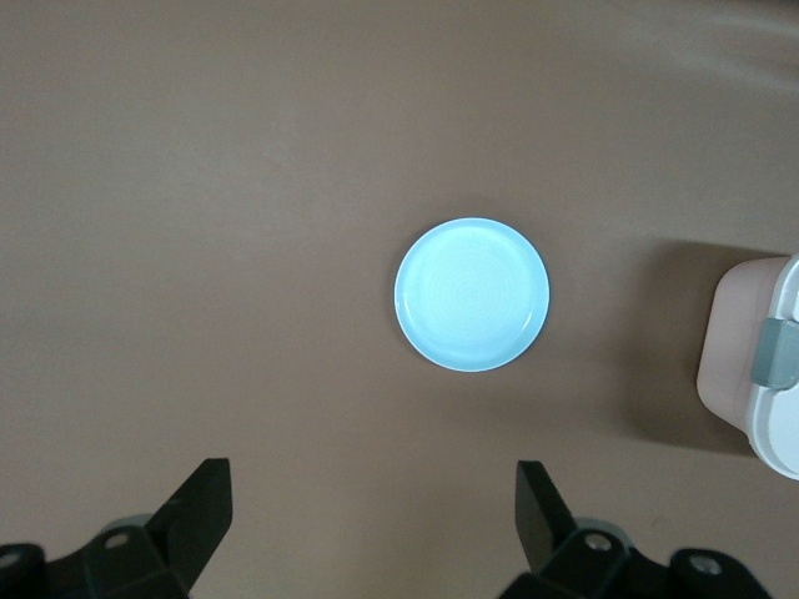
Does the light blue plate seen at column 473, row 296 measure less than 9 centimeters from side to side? no
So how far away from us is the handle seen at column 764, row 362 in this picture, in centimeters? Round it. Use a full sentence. In this image, the depth of the handle seen at column 764, row 362 is roughly 45 centimeters.
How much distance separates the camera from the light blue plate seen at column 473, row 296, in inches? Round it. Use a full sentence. From the viewpoint of this photo, the light blue plate seen at column 473, row 296 is 23 inches away.
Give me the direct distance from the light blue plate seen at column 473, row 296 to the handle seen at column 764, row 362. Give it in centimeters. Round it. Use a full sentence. distance from the light blue plate seen at column 473, row 296 to the handle seen at column 764, row 362 is roughly 30 centimeters
